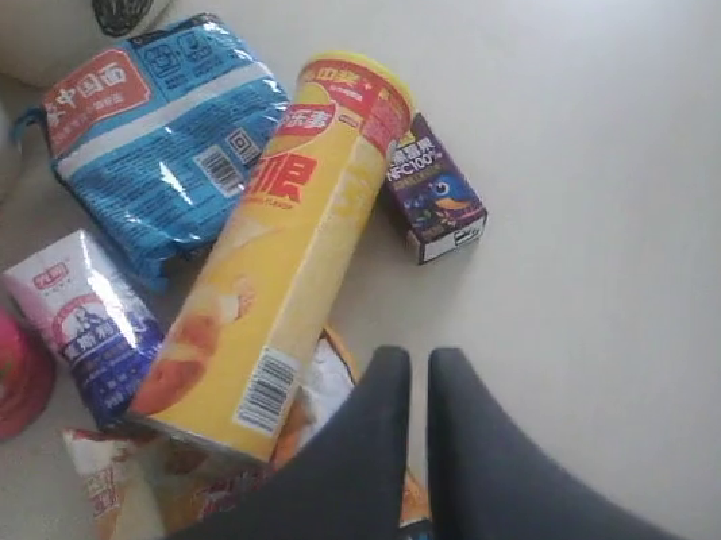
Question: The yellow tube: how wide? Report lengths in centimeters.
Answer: 6 centimeters

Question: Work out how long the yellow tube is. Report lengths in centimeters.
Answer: 21 centimeters

